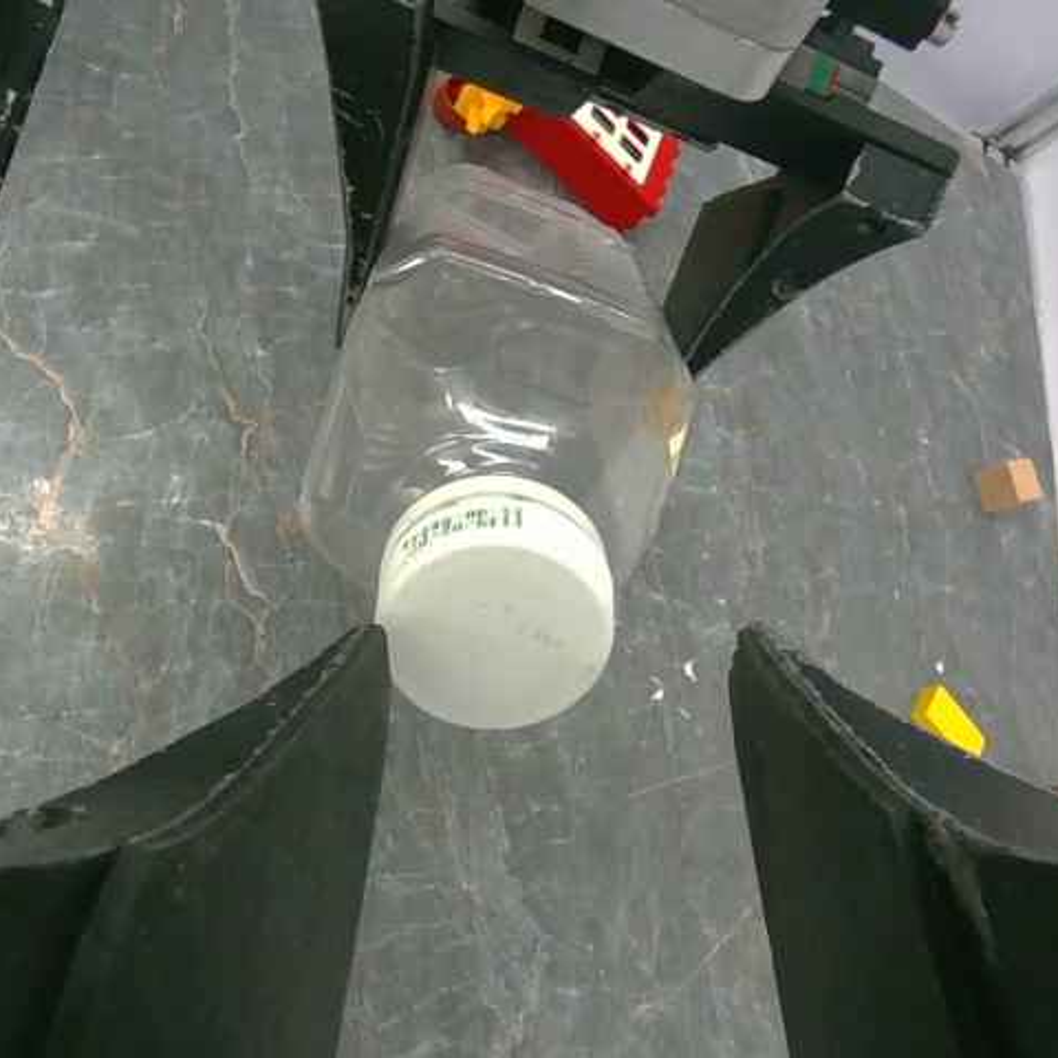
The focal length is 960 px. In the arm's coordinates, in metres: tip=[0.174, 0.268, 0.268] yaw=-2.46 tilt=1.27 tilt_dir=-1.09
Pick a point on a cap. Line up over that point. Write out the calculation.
Cap: pixel (494, 602)
Where the gripper would land: (535, 647)
Gap right in the picture: about -0.008 m
Gap up in the picture: about 0.006 m
Picture right, in the arm's axes = (cos(yaw), sin(yaw)) = (cos(-2.46), sin(-2.46)) = (-0.777, -0.630)
Picture up, in the arm's axes = (-sin(yaw), cos(yaw)) = (0.630, -0.777)
Move = gap right * picture right + gap up * picture up = -0.008 * (-0.777, -0.630) + 0.006 * (0.630, -0.777) = (0.010, 0.000) m
Goal = tip + move = (0.174, 0.268) + (0.010, 0.000) = (0.184, 0.268) m
Length of the move = sqrt(0.010^2 + 0.000^2) = 0.010 m
Lined up before the move (within 0.02 m)? 0.010 < 0.02, so yes
